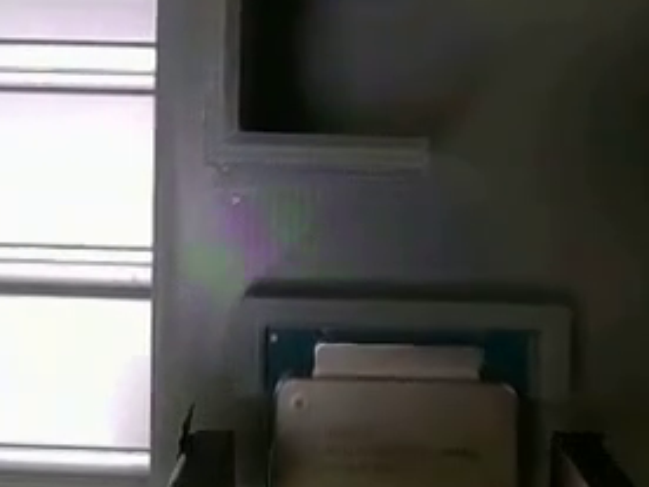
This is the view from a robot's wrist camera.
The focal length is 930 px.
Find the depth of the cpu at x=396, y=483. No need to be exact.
0.16 m
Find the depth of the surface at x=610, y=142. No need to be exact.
0.17 m
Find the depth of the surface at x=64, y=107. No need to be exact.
0.18 m
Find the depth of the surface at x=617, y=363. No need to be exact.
0.17 m
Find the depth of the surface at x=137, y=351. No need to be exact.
0.18 m
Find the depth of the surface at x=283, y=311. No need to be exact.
0.16 m
